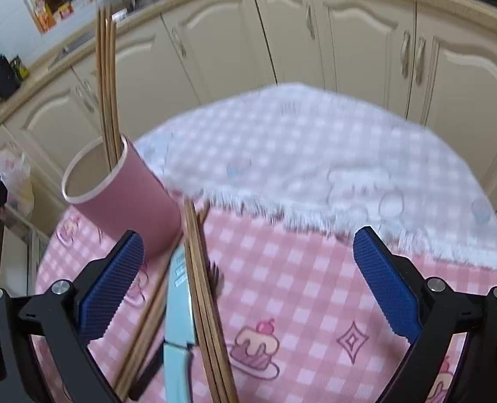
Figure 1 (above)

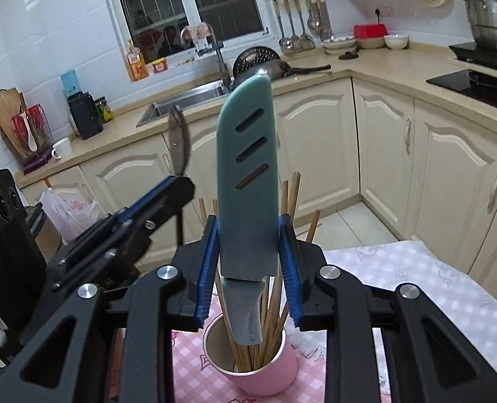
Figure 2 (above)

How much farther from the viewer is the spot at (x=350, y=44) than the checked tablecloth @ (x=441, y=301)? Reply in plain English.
Around 98.0 cm deeper.

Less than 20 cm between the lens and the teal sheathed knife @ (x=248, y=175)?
Yes.

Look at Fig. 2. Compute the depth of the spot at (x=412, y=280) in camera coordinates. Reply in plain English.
It's 31.8 cm away.

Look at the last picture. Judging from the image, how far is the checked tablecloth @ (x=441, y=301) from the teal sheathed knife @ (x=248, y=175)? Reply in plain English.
Straight line: 34.8 cm.

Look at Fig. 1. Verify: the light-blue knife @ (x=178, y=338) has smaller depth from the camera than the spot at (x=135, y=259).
No.

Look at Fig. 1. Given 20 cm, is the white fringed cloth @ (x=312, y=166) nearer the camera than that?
No.

